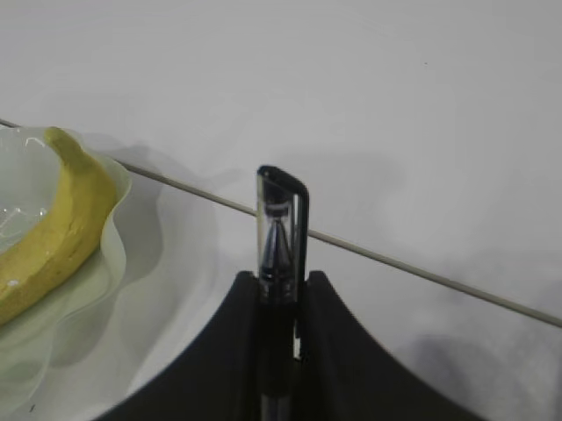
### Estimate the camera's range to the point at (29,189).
34.7 cm

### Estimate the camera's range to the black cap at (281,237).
10.9 cm

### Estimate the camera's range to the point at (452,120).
34.3 cm

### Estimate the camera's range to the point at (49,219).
29.5 cm

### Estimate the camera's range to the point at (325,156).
34.6 cm

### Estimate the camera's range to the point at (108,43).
48.4 cm

